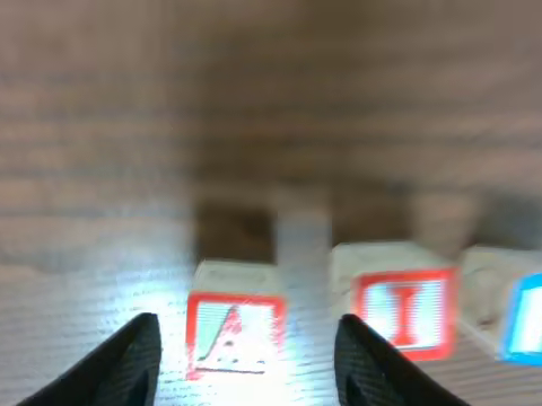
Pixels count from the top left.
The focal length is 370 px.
### Calculate the end-effector-frame translation, excluding approach, that aligns the gripper with the cube @ (233, 334). Answer in metres.
0.003 metres to the left, then 0.013 metres down.

### Determine the axial distance between the fingertips and the cube @ (233, 334).
(a) 0.026 metres
(b) 0.012 metres
b

